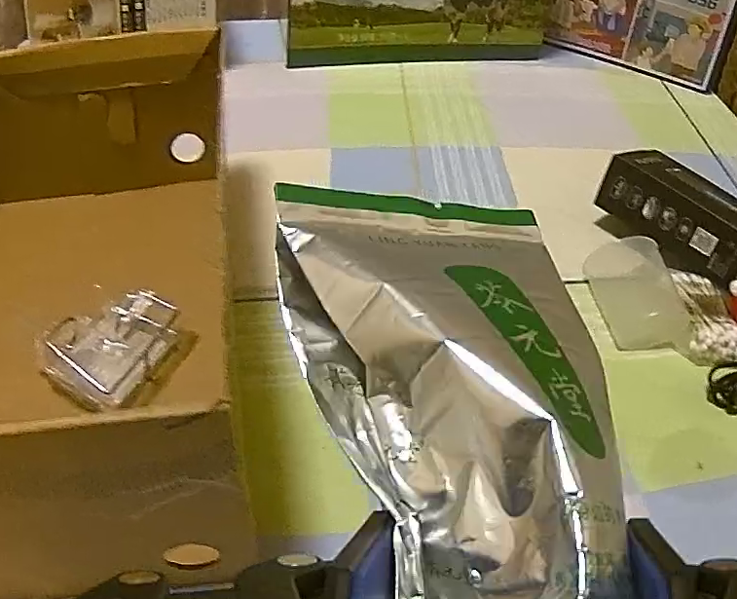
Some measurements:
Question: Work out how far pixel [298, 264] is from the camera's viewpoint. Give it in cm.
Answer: 16.1 cm.

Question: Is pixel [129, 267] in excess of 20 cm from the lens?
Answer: Yes

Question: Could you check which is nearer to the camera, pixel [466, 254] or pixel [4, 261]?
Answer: Pixel [466, 254] is closest.

